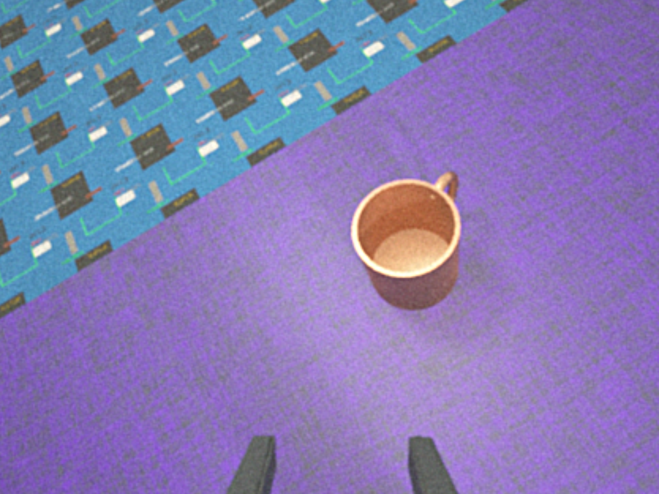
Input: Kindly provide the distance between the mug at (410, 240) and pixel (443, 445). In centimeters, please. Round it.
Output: About 20 cm
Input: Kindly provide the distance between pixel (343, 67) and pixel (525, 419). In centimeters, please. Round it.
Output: About 154 cm
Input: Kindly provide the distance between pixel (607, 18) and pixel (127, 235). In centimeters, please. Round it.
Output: About 148 cm
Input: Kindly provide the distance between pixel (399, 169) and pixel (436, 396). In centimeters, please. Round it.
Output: About 24 cm
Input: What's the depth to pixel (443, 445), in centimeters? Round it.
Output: About 44 cm
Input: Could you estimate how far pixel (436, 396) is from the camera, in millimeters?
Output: About 454 mm
